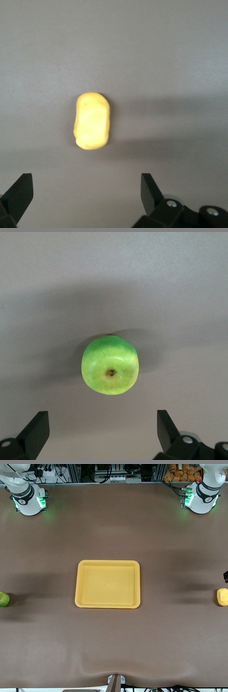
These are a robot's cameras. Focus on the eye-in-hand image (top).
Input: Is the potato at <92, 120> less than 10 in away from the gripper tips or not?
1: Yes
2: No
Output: 1: Yes
